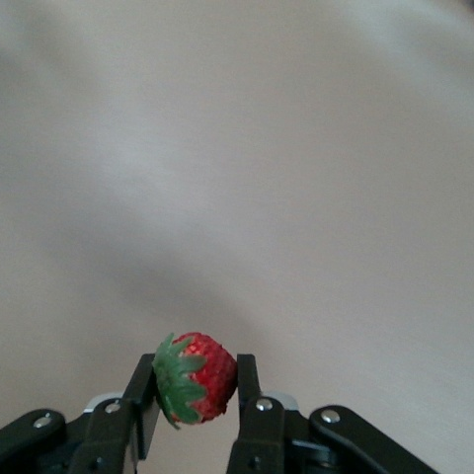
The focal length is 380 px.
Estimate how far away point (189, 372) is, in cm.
13.4
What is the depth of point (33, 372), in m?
0.291
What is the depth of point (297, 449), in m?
0.105
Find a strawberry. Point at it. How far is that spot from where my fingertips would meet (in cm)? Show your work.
Where the fingertips would meet: pixel (198, 377), depth ≈ 16.4 cm
Strawberry: pixel (196, 370), depth ≈ 13.4 cm
Forward = object depth − fingertip depth = 13.4 − 16.4 = -3.0 cm
Right of the fingertips ≈ 0.1 cm
Down from the fingertips ≈ -1.3 cm
Distance = √(forward² + right² + down²) = √((-3.0)² + 0.1² + (-1.3)²) = 3.3 cm
